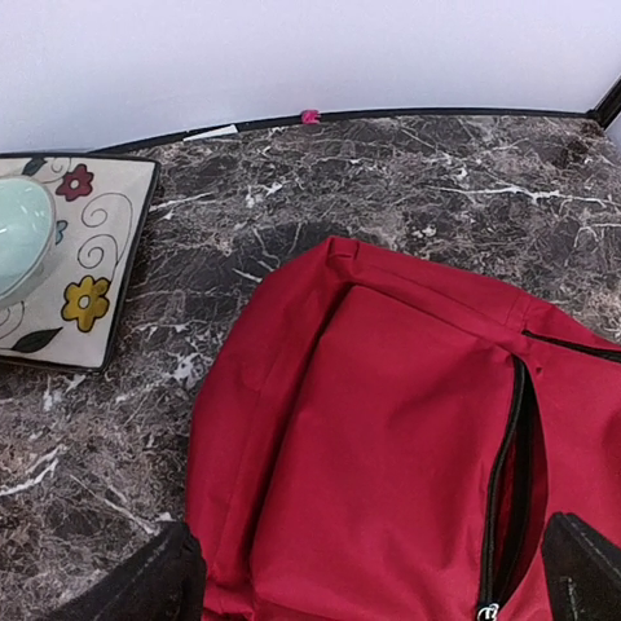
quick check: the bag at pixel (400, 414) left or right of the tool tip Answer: right
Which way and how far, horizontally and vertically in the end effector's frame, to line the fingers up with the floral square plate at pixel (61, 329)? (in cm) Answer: 24.2 left, 4.4 down
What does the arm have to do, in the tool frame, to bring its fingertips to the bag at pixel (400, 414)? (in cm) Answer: 2.1 right, 10.1 down, 18.5 forward
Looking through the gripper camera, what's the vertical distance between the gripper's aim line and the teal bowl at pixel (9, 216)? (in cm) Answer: 4.6 up
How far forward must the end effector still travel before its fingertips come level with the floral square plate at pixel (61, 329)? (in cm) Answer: 19.8
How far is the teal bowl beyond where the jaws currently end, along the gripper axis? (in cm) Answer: 21.9
